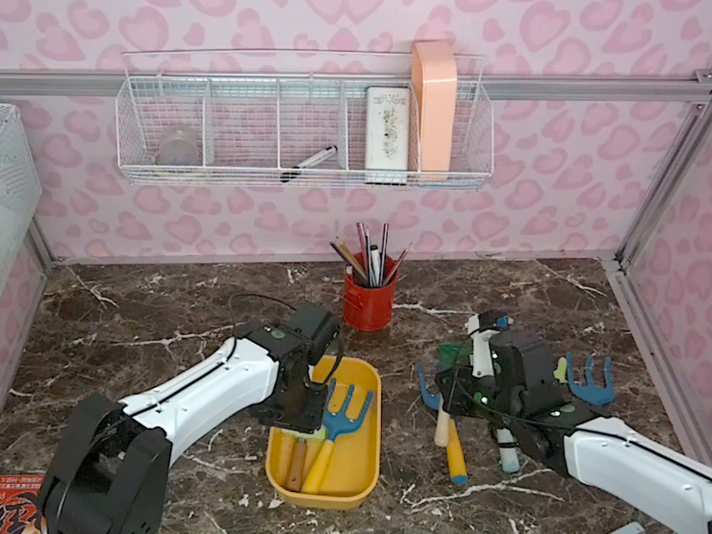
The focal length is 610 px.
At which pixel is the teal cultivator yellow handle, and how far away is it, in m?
(591, 391), 1.037 m
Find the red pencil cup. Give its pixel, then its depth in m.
(367, 296), 1.071 m
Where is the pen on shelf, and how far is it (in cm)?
(329, 152), 100.7 cm
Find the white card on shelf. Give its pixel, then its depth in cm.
(388, 110), 93.7 cm
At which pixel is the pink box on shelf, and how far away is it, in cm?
(433, 60), 83.6 cm
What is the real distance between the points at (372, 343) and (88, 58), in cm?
66.6
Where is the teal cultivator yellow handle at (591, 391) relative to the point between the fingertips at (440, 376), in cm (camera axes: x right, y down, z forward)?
28.5, 3.9, 12.5
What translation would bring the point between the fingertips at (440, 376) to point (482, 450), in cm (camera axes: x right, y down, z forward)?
7.7, 12.2, 4.8
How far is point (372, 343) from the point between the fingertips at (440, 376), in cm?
20.9
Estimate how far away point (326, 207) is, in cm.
118.3
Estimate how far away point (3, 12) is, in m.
0.90
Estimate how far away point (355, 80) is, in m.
0.96
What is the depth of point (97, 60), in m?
0.96
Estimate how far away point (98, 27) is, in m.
0.92
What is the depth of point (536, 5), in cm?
90.2
